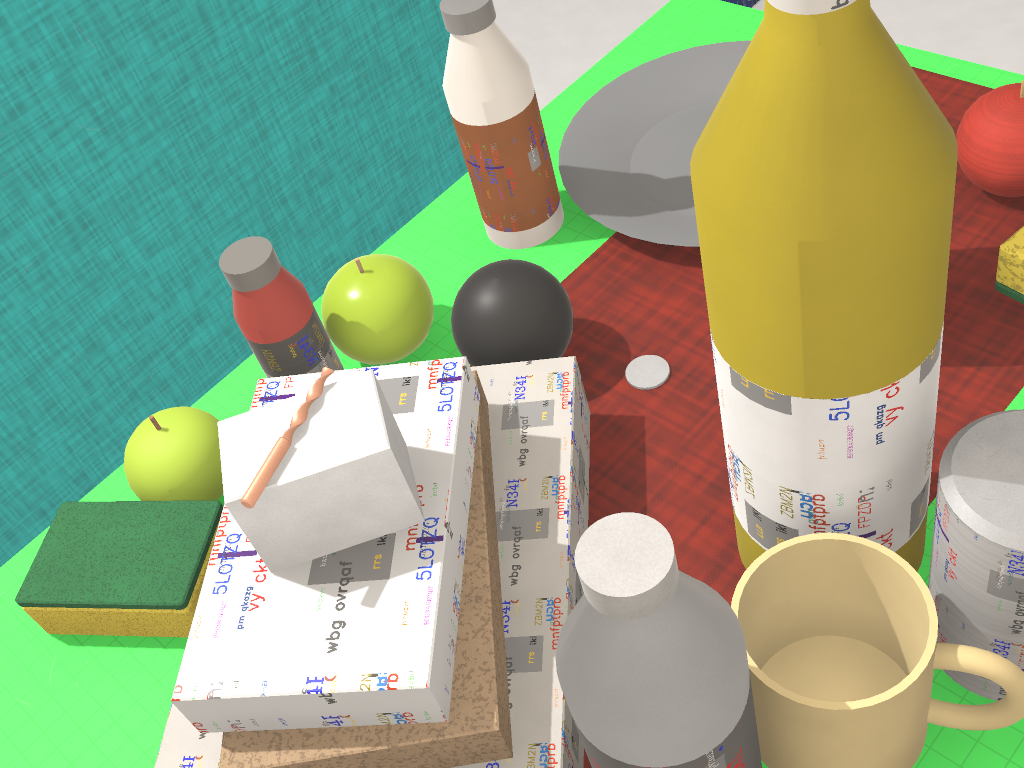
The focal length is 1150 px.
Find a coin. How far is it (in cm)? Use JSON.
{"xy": [647, 372], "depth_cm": 65.3}
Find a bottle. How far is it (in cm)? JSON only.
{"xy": [653, 657], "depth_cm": 35.4}
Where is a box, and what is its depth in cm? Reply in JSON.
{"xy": [320, 473], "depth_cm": 44.7}
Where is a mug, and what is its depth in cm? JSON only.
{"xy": [850, 650], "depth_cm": 51.4}
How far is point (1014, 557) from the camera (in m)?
0.408
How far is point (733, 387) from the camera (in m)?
0.448
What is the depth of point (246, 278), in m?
0.610
